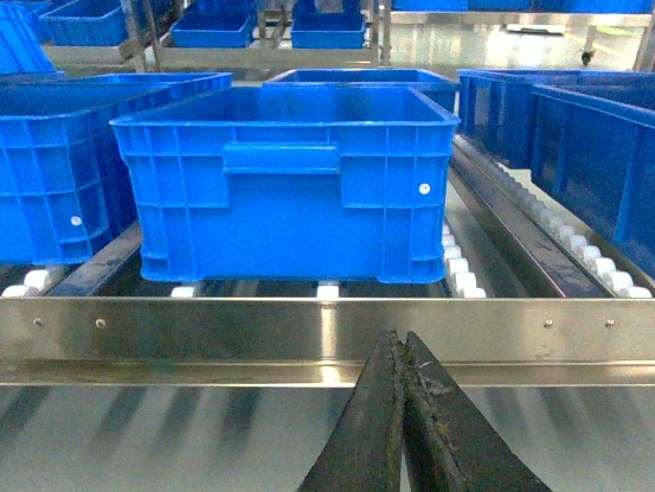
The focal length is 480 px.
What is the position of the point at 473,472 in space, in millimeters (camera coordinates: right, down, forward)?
(20, 30, 63)

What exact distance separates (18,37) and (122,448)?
1.007m

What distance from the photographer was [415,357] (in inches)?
3.46

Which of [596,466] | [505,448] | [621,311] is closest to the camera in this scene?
[505,448]

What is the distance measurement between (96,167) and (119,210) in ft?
0.238

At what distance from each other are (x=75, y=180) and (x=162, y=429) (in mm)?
455

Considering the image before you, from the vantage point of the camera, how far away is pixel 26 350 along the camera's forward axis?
445 millimetres

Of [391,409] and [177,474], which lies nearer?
[391,409]

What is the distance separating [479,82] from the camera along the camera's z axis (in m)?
1.015

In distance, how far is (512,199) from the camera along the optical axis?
0.745 meters

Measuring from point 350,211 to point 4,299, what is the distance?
314 mm

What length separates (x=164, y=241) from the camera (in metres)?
0.478

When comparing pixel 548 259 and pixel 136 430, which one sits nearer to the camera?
pixel 548 259

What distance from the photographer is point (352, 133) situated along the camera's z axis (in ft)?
1.378

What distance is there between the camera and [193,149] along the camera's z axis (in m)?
0.436

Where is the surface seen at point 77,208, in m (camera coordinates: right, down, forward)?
(-0.267, -0.041, 0.520)

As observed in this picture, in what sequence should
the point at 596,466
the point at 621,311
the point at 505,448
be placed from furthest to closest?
1. the point at 596,466
2. the point at 621,311
3. the point at 505,448

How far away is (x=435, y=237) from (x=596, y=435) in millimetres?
521

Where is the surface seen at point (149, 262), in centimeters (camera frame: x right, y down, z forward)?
(-18.1, 1.7, 49.4)

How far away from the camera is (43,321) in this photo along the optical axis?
1.412 ft

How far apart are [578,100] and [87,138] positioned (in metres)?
0.623

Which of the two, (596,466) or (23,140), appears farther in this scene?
(596,466)

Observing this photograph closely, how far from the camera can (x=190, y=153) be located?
0.437m
